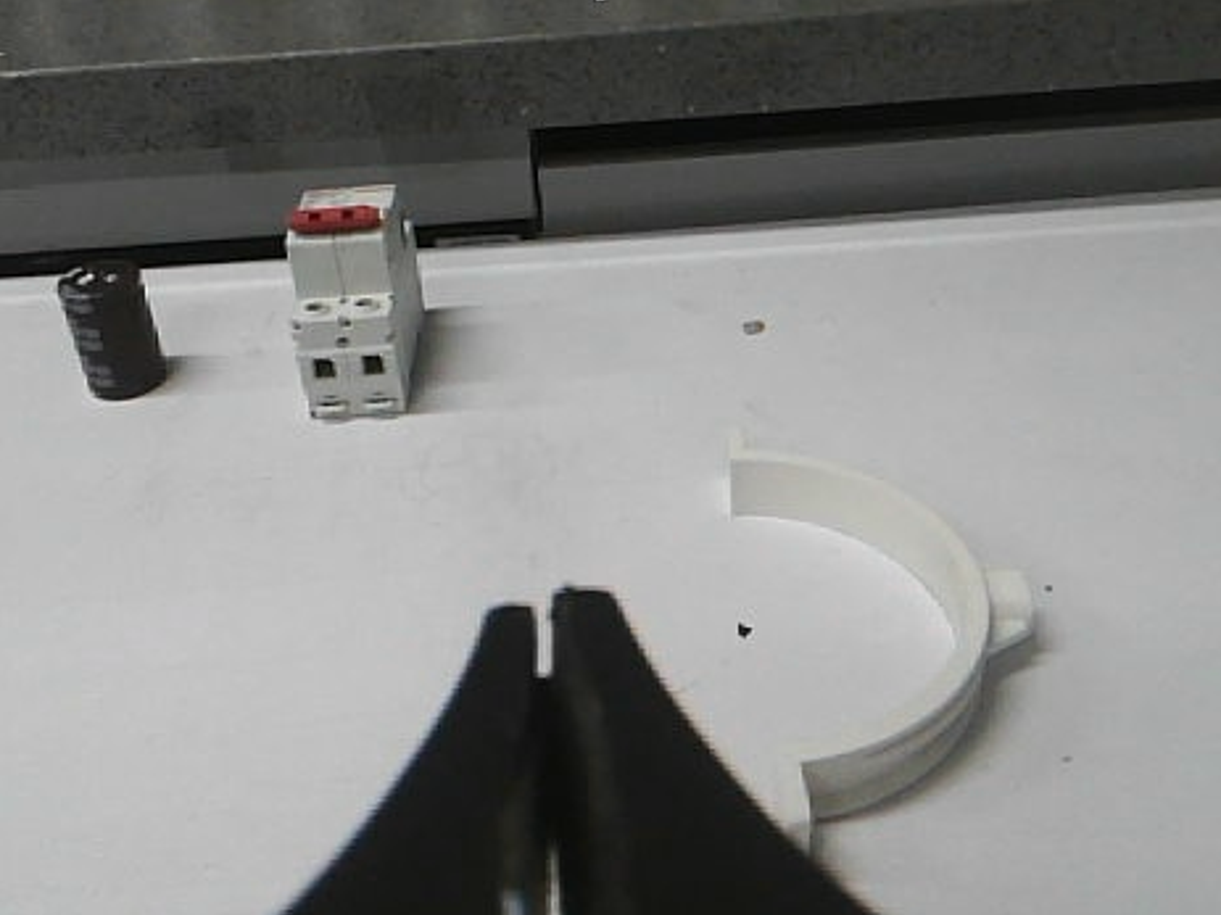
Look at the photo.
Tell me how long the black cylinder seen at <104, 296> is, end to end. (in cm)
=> I'd guess 5.2 cm.
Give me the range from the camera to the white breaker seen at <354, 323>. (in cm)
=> Approximately 45.1 cm.
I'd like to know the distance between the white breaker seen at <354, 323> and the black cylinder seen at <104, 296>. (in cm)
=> Around 9.9 cm.
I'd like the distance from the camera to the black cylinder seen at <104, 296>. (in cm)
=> Around 47.6 cm.
